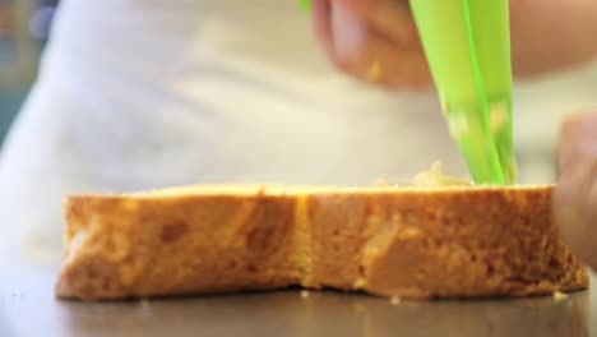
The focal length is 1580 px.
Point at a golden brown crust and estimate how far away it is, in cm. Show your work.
Pixel: (316, 244)
Edge pixels: (68, 244), (561, 244)
Apparent size = 561 - 68 = 493 px
Real size ≈ 11.6 cm
Distance from the camera = focal length · real size / apparent size = 1580 · 11.6 / 493 = 37.2 cm
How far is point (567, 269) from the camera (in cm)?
37.6
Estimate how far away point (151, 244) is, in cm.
37.0
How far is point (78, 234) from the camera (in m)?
0.374
